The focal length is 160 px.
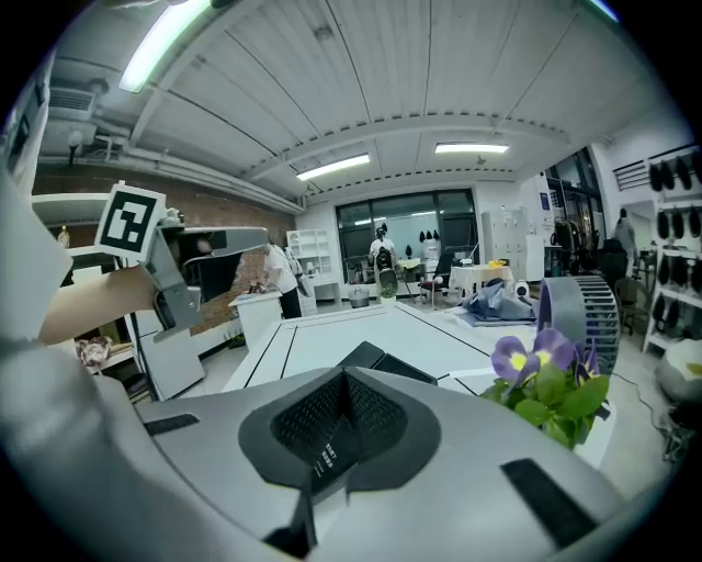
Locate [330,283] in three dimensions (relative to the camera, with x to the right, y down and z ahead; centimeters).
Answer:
(-40.9, 0.2, 395.1)

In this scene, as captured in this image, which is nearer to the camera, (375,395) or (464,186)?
(375,395)

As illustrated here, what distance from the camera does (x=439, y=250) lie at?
379.8 cm

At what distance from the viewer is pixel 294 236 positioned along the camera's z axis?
12.565 feet

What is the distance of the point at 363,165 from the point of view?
3002mm

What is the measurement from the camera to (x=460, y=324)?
28.38 inches

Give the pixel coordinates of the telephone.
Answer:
(372, 360)

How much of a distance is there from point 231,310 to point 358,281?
9.637 ft

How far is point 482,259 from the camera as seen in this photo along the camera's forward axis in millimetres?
3528

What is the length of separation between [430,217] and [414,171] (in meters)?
1.227

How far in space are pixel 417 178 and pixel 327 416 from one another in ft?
15.399

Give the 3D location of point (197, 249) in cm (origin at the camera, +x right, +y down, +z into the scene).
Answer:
(-15.4, -3.5, 13.5)

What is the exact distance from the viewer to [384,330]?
0.494 meters

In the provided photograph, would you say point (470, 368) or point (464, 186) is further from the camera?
point (464, 186)

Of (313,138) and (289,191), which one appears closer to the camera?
(313,138)

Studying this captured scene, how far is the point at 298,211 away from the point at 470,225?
446.7cm

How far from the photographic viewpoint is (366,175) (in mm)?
3435

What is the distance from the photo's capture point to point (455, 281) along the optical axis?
2.592 meters
